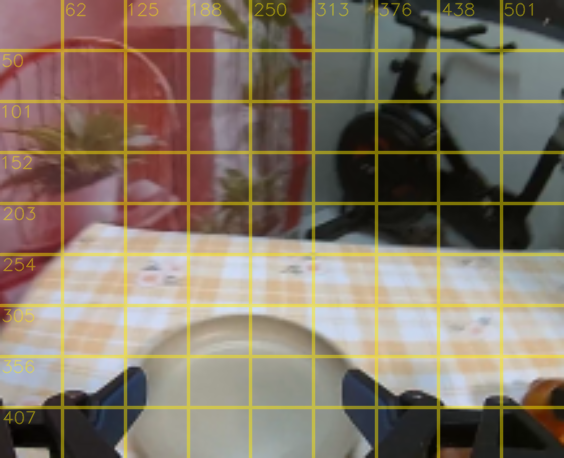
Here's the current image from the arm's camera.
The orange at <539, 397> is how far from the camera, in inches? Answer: 10.7 inches
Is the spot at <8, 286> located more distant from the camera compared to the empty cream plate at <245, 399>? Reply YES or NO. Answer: YES
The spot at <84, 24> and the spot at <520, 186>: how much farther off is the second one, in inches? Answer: 33.2 inches
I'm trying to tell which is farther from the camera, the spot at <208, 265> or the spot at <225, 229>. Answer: The spot at <225, 229>
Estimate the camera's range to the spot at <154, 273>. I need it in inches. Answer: 19.4 inches
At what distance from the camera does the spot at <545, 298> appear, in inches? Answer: 19.3 inches
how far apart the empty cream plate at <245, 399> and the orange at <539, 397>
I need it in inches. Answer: 10.6 inches
